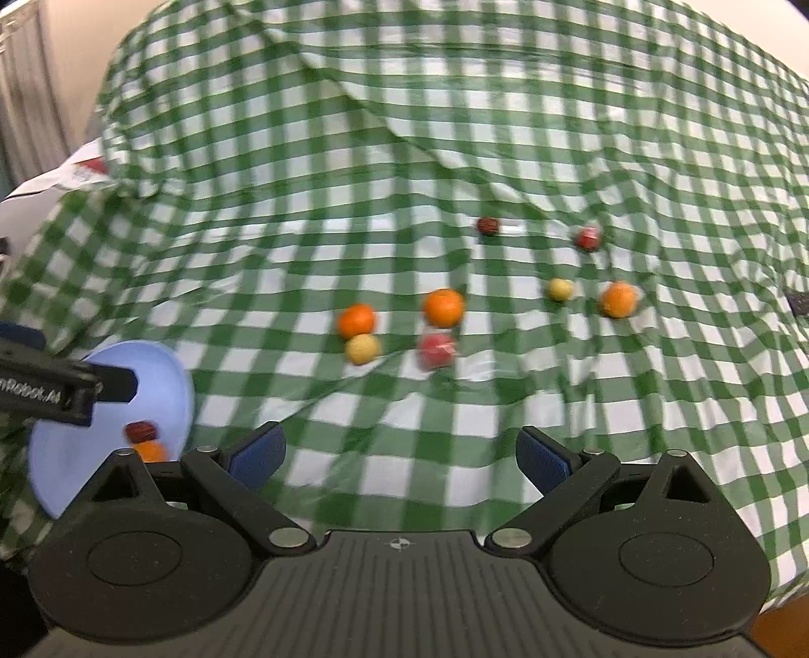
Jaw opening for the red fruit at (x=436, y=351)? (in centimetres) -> 3.0 centimetres
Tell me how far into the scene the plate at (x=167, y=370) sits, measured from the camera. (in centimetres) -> 30.2 centimetres
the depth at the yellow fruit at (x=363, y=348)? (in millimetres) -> 321 millimetres
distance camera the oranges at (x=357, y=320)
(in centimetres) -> 33.5 centimetres
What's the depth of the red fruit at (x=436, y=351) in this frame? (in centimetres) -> 31.1 centimetres
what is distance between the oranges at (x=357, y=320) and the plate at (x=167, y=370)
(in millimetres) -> 187 millimetres
